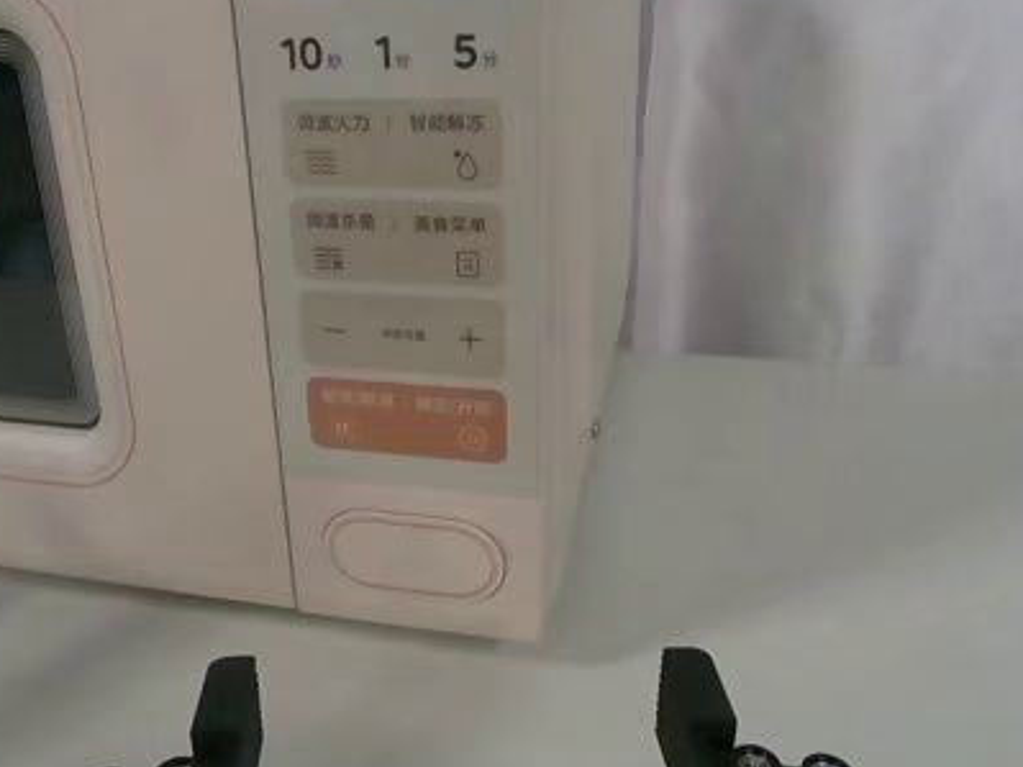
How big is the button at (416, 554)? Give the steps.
True size: about 5.5 cm
Opposite edges: (327, 543), (503, 565)
Size in pixels = sqrt((503 - 327)^2 + (565 - 543)^2) = 177 px
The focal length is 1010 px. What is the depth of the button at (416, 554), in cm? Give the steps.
Depth = focal length * true size / size in pixels = 1010 * 5.5 / 177 = 31.4 cm
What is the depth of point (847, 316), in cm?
58.3
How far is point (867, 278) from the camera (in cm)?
57.2
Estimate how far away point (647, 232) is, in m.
0.60
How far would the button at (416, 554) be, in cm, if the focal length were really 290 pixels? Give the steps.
Depth = focal length * true size / size in pixels = 290 * 5.5 / 177 = 9.0 cm
